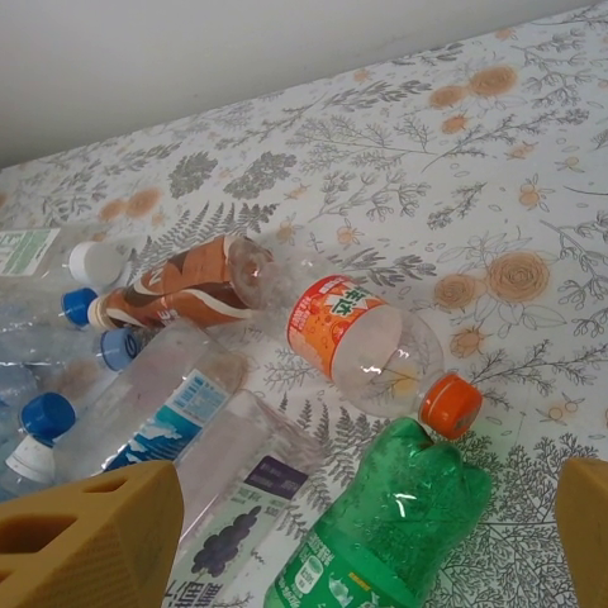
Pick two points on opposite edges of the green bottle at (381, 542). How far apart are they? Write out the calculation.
Actual span ≈ 5.6 cm
Edges: (332, 507), (434, 580)
Span in pixels = √((434 - 332)² + (580 - 507)²) = 125 px
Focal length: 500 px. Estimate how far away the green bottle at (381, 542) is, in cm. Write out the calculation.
Depth = focal length · actual span / span in pixels = 500 · 5.6 / 125 = 22.4 cm
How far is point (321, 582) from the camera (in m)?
0.21
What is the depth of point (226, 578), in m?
0.28
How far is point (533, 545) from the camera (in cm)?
24.4
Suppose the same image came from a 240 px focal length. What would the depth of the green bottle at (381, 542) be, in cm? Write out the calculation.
Depth = focal length · actual span / span in pixels = 240 · 5.6 / 125 = 10.8 cm
